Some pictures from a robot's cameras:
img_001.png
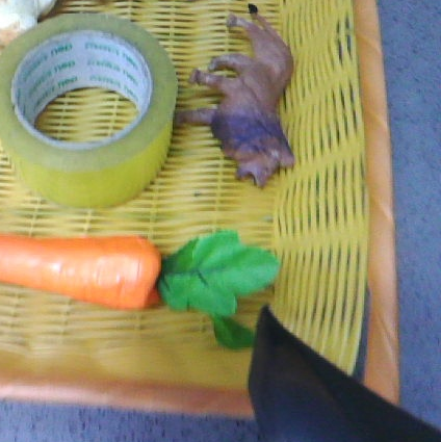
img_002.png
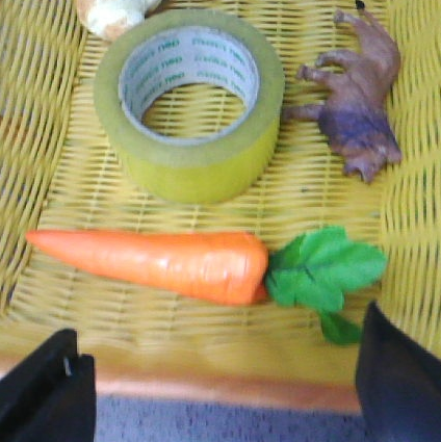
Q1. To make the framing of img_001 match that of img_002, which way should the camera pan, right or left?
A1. Left.

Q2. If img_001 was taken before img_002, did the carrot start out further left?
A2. Yes.

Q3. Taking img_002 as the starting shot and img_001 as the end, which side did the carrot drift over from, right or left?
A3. Right.

